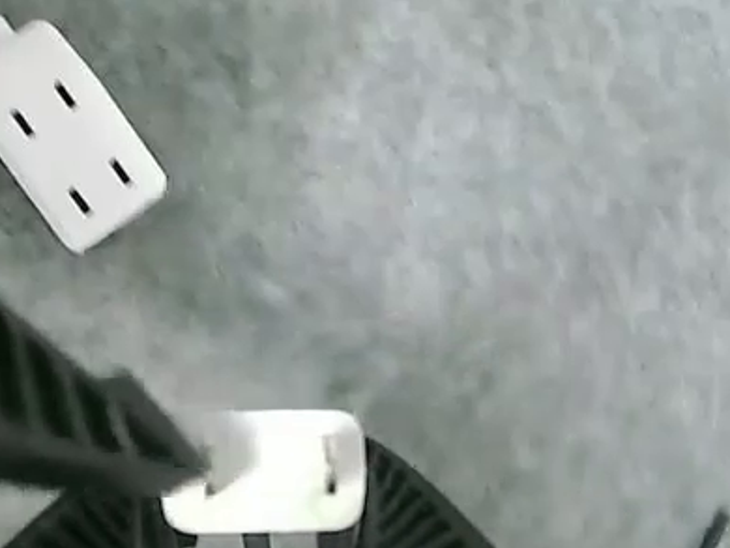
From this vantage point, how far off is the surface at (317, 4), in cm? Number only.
24.1
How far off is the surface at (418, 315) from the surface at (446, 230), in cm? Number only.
2.7
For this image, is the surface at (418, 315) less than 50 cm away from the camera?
yes
